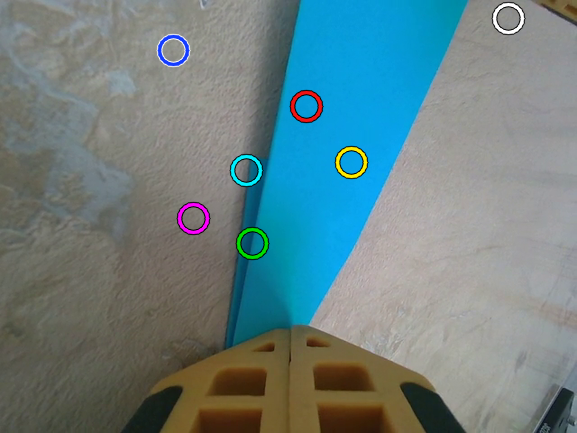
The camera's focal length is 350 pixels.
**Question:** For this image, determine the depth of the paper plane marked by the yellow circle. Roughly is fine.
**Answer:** Seen from the camera, the paper plane marked by the yellow circle lies at a depth of 0.09 metres.

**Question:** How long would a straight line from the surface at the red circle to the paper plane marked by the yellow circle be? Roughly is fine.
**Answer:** Taking depth into account, the surface at the red circle and the paper plane marked by the yellow circle are 0.02 metres apart.

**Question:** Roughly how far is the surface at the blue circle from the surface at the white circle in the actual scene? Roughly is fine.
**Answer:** The direct distance between the surface at the blue circle and the surface at the white circle works out to 0.15 metres.

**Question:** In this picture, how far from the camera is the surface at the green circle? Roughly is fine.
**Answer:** From the lens, the surface at the green circle is about 0.08 metres away.

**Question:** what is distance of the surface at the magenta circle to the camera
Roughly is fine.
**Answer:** In this image, the depth of the surface at the magenta circle is roughly 0.07 metres.

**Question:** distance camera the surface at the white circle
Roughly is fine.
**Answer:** The picture puts the surface at the white circle at a depth of 0.14 metres.

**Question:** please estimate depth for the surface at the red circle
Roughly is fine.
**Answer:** The camera sees the surface at the red circle at a depth of 0.08 metres.

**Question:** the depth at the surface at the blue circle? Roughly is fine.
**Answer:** The distance from the camera to the surface at the blue circle is 0.06 metres.

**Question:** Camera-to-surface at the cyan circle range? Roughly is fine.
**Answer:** Seen from the camera, the surface at the cyan circle lies at a depth of 0.08 metres.

